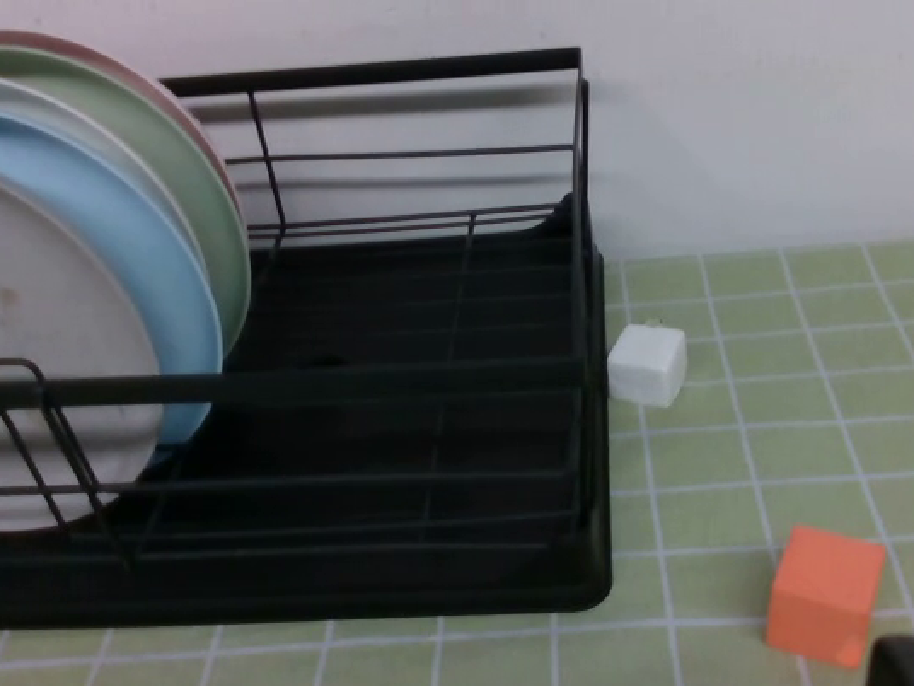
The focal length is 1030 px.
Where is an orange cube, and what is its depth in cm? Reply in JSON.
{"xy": [824, 591], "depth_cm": 39.5}
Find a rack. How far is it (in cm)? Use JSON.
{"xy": [379, 72], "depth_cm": 60.1}
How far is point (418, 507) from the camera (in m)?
0.466
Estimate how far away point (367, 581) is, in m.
0.440
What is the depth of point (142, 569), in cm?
45.1
